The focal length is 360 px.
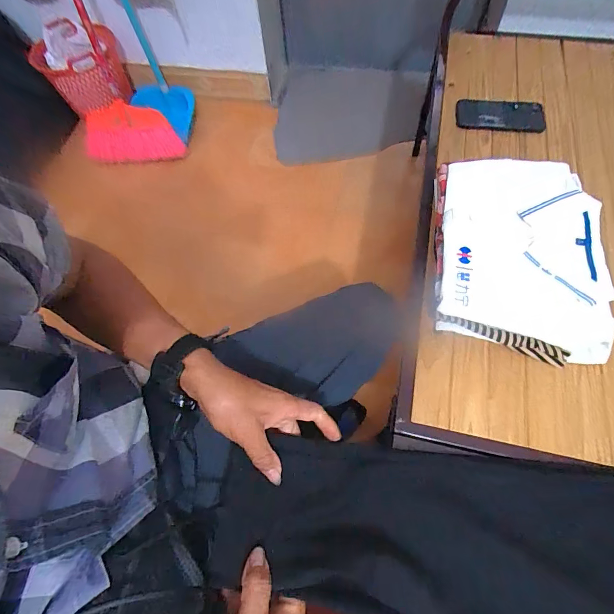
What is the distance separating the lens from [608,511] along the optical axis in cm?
41.4

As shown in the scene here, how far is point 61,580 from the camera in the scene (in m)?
0.260

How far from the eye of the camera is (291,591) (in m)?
0.329

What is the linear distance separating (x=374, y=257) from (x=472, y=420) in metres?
0.745

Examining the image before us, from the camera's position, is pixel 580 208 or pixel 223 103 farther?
pixel 223 103

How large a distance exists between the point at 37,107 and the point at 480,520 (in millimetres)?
1643

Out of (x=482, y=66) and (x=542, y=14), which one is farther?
(x=542, y=14)

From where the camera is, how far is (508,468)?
0.444 meters

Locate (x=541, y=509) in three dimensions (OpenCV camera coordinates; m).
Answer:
(0.274, 0.236, 0.419)

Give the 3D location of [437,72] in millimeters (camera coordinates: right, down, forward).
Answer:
(352, -636, 972)

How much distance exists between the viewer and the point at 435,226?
589 mm

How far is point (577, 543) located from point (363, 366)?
30.6 cm

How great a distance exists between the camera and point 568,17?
932mm

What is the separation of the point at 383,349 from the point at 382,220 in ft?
2.362

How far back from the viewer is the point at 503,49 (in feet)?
2.679

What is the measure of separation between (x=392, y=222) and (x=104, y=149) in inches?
39.28

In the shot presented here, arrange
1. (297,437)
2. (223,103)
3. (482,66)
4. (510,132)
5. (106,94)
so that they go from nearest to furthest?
(297,437) < (510,132) < (482,66) < (106,94) < (223,103)

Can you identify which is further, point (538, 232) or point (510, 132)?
point (510, 132)

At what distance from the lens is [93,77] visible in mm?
1084

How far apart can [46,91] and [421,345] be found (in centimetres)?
144.5

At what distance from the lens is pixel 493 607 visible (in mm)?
377

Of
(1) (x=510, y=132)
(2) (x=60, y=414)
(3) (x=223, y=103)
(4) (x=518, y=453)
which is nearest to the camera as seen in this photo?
(2) (x=60, y=414)

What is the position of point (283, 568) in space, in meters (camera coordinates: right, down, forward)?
(-0.022, 0.246, 0.338)
